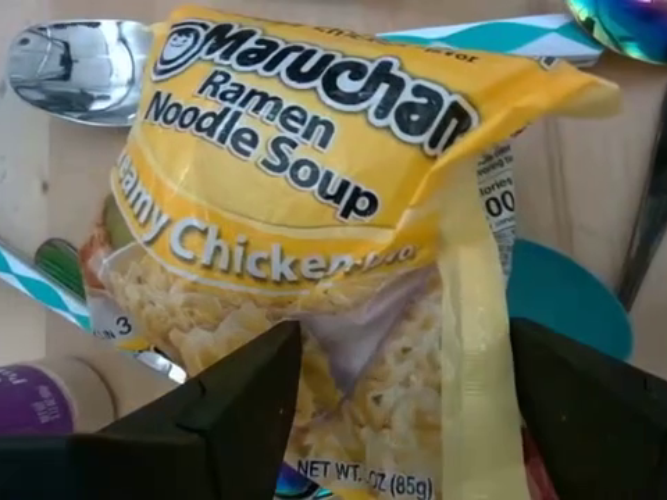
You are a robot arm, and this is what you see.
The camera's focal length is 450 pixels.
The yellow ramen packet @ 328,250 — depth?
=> 0.096 metres.
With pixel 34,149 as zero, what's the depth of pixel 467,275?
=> -0.093 metres.
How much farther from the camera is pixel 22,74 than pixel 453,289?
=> 0.077 metres.
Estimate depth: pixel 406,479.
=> 0.097 metres.
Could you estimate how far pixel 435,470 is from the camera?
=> 0.095 metres.
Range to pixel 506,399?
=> 0.089 metres.
